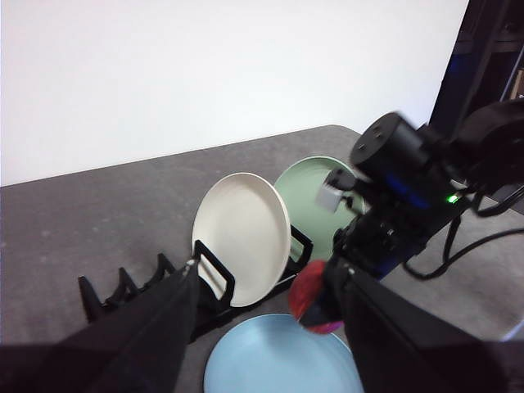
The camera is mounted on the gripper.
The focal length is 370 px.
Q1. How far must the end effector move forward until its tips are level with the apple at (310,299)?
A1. 21.7 centimeters

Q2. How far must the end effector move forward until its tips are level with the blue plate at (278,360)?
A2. 28.1 centimeters

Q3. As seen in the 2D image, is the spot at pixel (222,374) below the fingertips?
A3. yes

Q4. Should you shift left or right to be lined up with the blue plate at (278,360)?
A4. right

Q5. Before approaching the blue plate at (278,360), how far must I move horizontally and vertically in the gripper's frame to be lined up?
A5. right: 1.3 centimeters, down: 30.4 centimeters

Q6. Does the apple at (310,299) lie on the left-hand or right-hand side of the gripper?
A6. right

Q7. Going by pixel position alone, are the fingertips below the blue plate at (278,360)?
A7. no

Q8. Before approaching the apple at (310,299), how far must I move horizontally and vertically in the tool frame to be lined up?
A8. right: 4.3 centimeters, down: 16.2 centimeters

